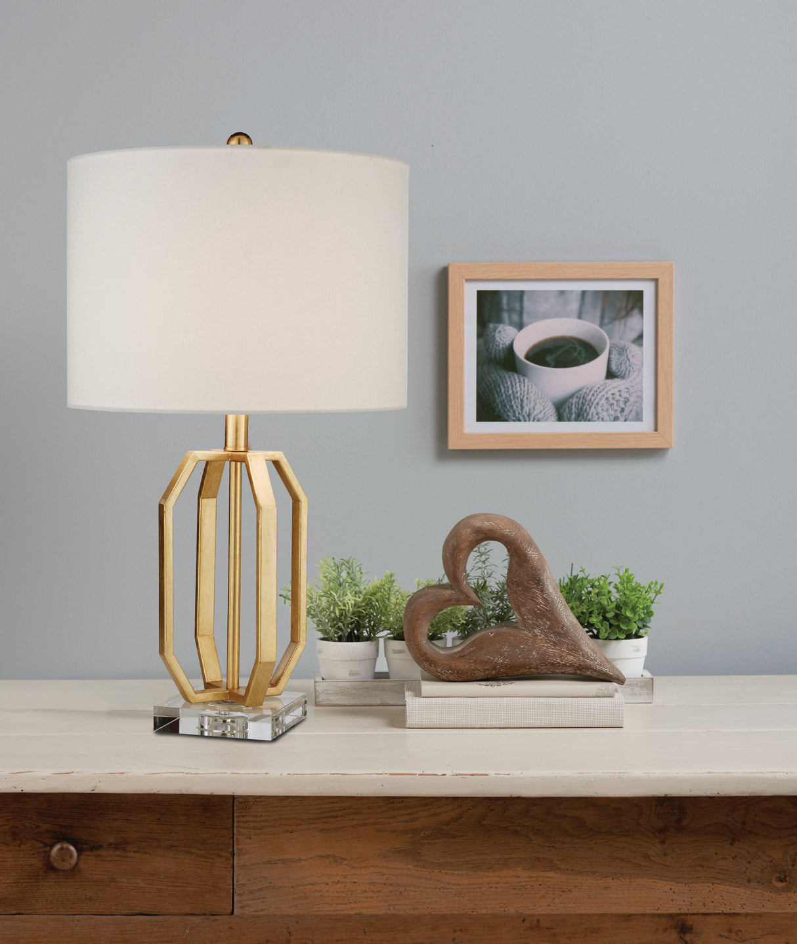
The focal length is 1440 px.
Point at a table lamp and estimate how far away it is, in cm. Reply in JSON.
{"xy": [237, 350], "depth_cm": 136.1}
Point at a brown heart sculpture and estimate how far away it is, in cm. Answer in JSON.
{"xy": [503, 642], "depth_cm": 150.9}
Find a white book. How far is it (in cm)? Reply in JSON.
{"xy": [510, 712], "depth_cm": 149.8}
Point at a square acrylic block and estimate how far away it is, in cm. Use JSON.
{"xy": [230, 717], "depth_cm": 145.2}
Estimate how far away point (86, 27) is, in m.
1.77
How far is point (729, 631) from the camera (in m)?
1.84
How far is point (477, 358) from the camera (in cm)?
179.7
